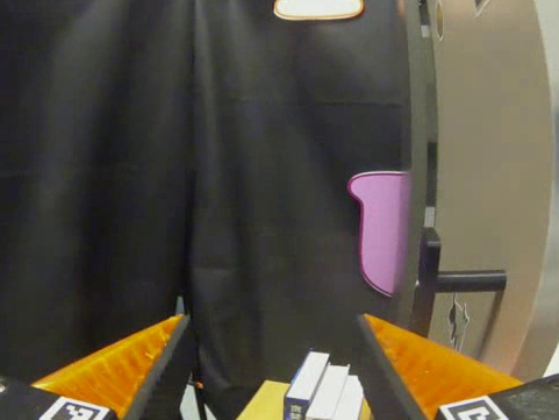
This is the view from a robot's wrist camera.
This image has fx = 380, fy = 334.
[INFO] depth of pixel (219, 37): 67.9cm.
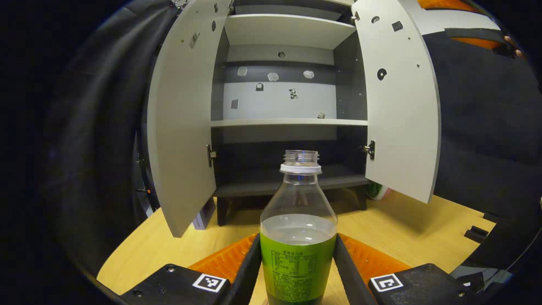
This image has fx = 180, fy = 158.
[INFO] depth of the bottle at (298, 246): 10.1cm.
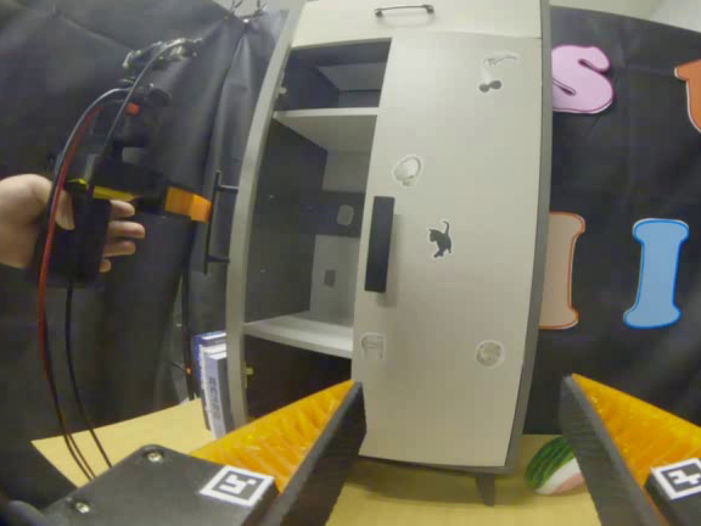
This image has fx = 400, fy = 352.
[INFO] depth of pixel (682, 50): 62.5cm.
